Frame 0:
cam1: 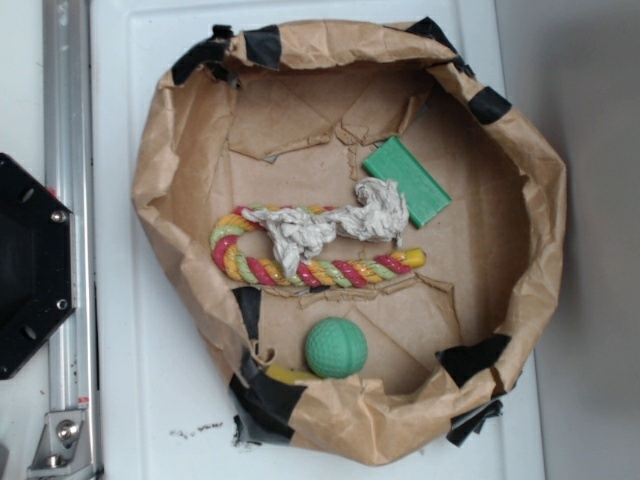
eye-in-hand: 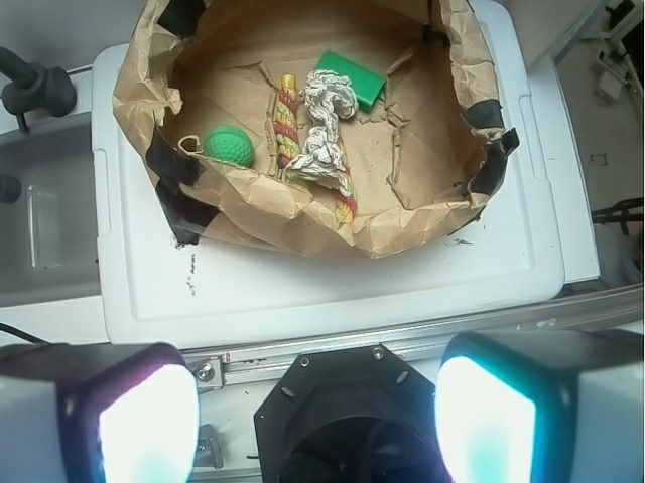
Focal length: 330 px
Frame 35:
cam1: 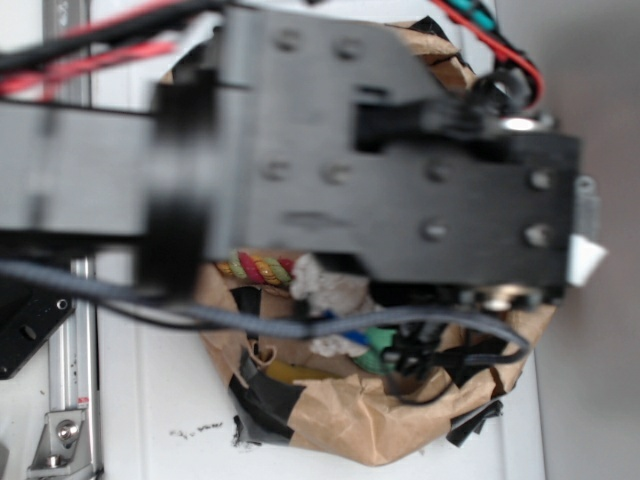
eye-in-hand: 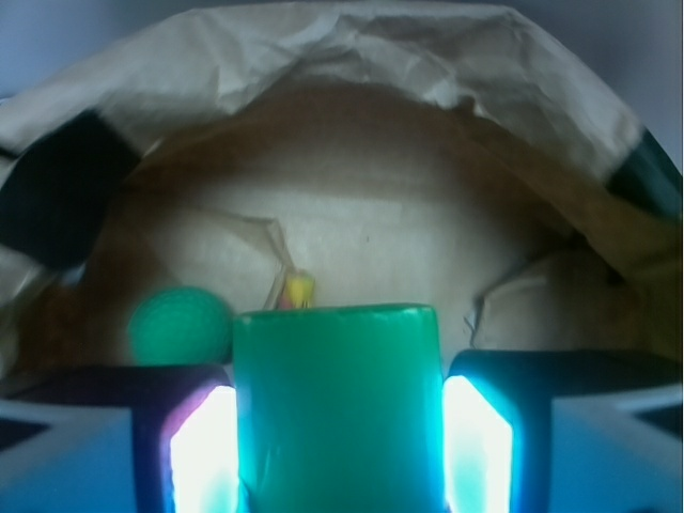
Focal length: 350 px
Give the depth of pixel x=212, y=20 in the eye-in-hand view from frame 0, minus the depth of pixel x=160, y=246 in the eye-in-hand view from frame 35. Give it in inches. 4.1 inches
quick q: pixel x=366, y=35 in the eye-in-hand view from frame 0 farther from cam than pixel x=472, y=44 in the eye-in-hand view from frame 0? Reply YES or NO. YES
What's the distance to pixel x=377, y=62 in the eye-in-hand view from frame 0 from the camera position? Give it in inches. 12.0 inches
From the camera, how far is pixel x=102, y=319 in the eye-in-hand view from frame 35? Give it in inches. 6.6 inches
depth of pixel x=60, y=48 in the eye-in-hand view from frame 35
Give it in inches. 6.2 inches
